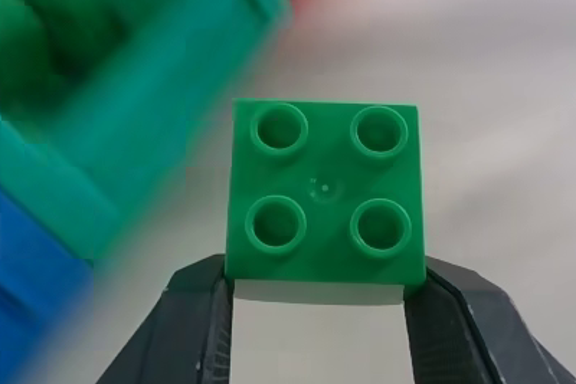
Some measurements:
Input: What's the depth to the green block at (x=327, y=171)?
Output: Around 9.3 centimeters
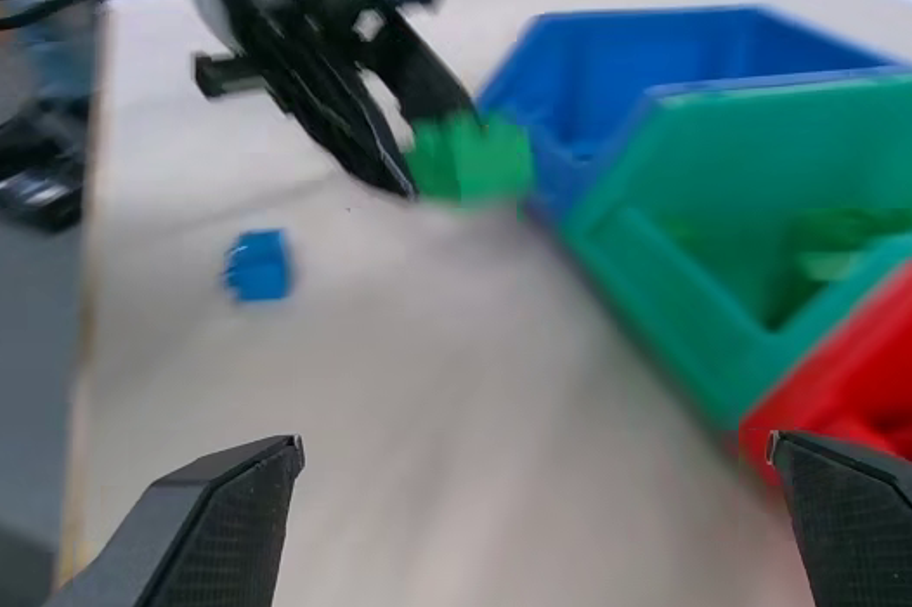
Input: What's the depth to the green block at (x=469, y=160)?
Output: Around 22.7 centimeters
